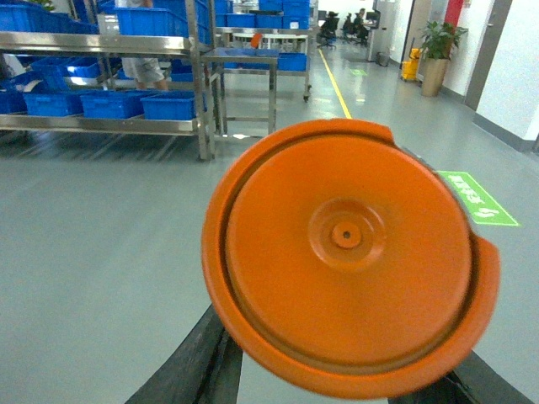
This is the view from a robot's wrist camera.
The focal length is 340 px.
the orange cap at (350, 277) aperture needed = 5.1 cm
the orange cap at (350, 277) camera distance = 6.8 cm
